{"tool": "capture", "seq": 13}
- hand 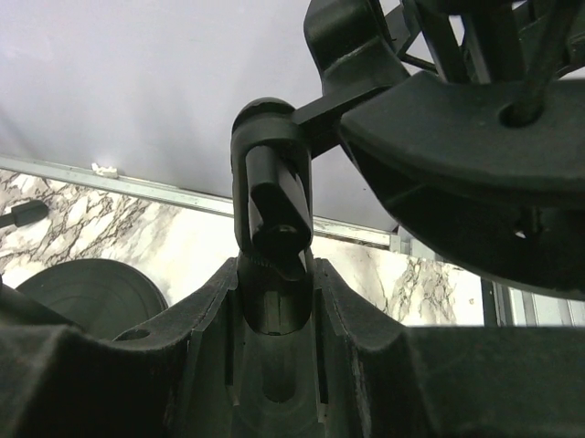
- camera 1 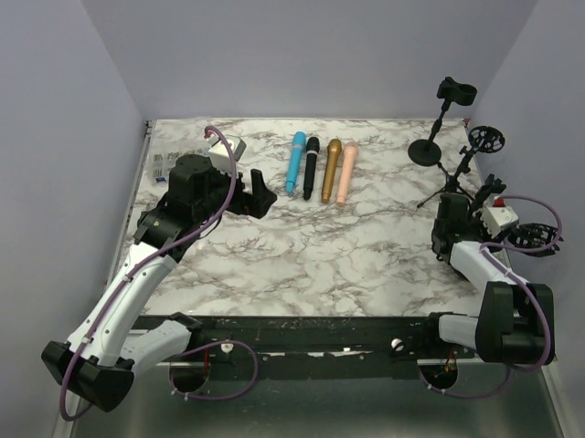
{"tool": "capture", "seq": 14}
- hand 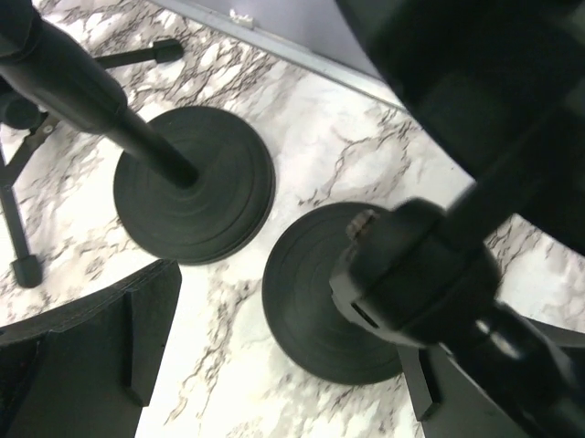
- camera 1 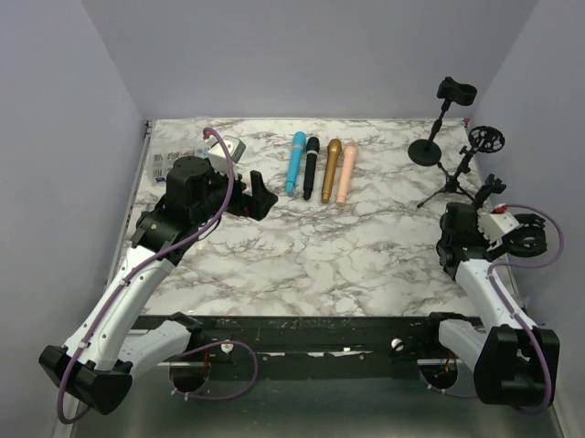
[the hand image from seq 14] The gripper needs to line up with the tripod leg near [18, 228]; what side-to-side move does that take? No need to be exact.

left by 174 mm

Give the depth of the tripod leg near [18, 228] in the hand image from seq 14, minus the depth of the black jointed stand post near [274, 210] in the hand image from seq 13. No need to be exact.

143 mm

